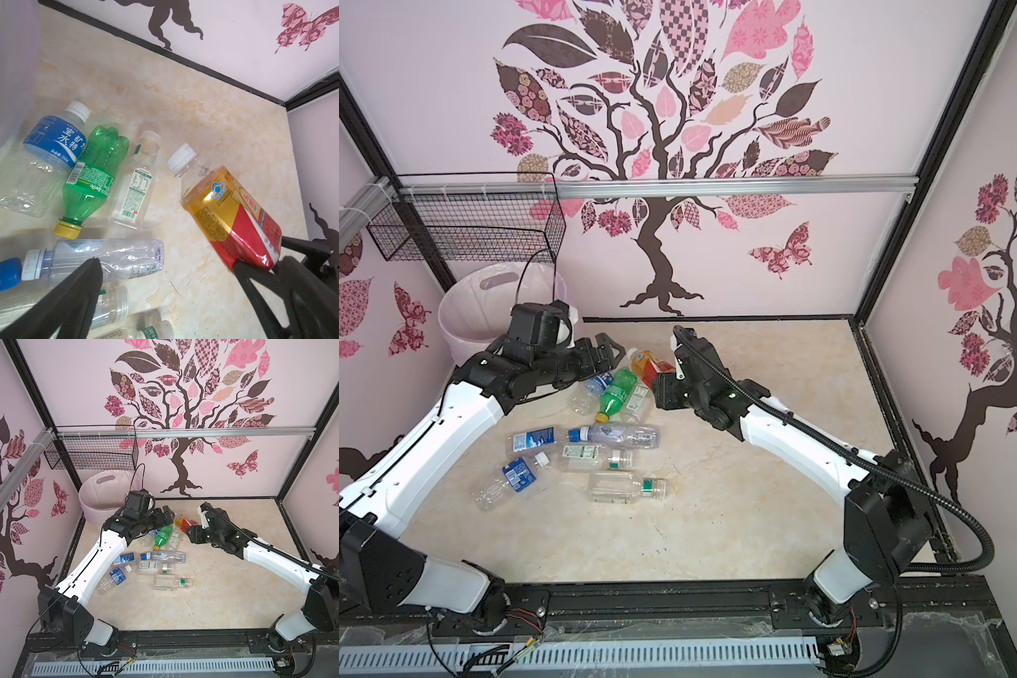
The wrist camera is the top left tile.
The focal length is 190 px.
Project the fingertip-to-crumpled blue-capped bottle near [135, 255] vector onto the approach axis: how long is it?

135 mm

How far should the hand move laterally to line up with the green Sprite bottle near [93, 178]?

left 131 mm

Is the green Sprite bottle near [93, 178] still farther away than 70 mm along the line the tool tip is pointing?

yes

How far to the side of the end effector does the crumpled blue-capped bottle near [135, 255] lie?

left 78 mm

